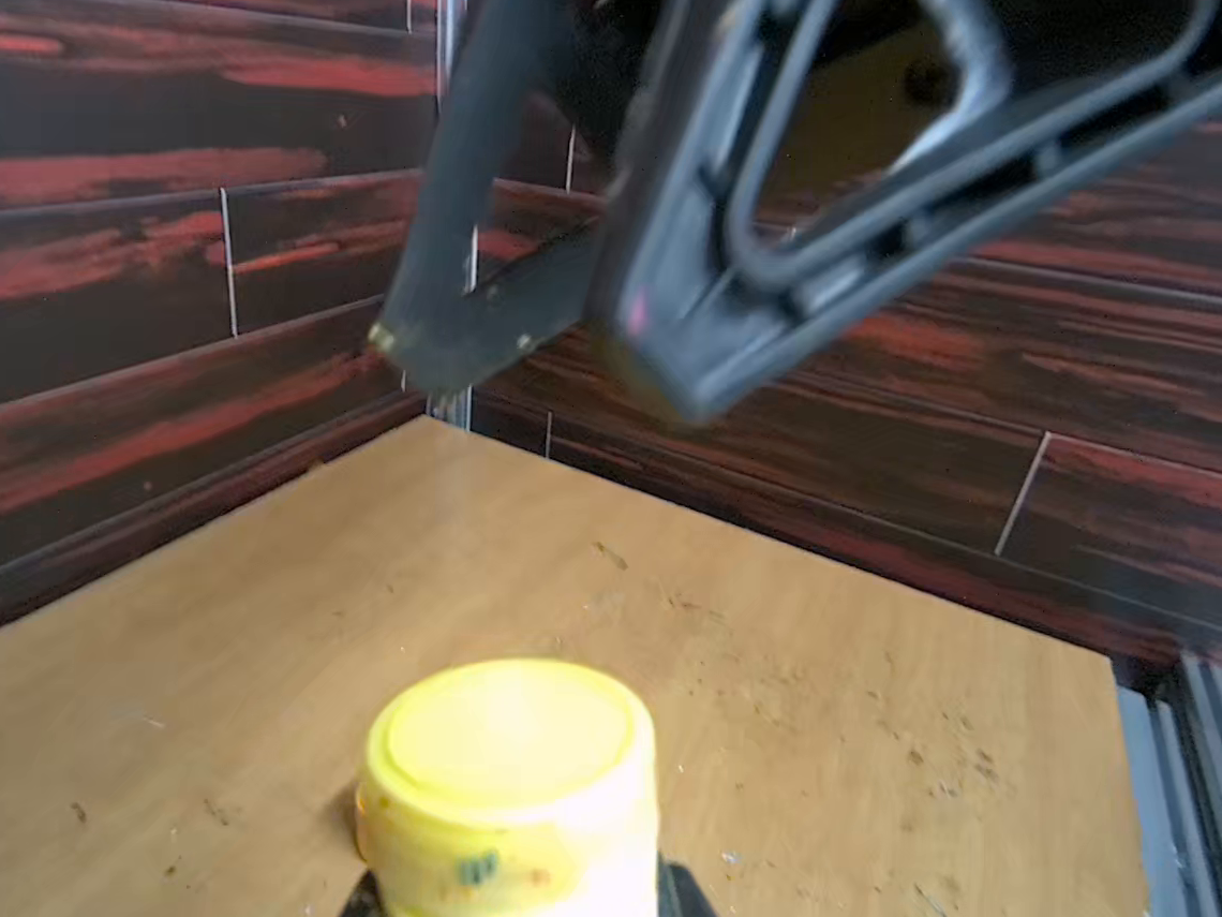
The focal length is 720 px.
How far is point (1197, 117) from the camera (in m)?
0.087
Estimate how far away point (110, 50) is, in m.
0.451
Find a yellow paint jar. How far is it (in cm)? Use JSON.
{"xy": [511, 783], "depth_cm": 7.1}
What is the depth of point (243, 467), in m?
0.658
